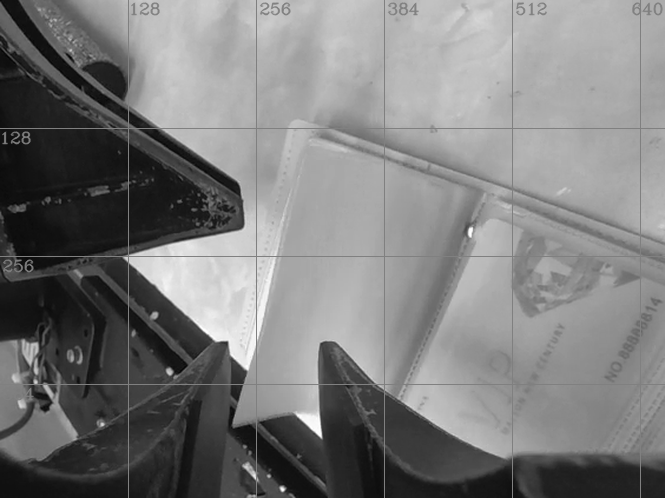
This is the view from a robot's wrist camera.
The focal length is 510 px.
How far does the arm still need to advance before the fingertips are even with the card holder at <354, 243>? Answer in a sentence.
Ignoring sideways offset, the card holder at <354, 243> is ahead of the fingertips along the gripper's pointing direction by 2.0 inches.
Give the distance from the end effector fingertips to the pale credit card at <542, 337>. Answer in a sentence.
The pale credit card at <542, 337> sits 3.2 inches from the gripper's fingertips.
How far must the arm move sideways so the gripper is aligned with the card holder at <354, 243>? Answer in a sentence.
The left/right displacement of the card holder at <354, 243> relative to the tool tip is 1.1 inches right.
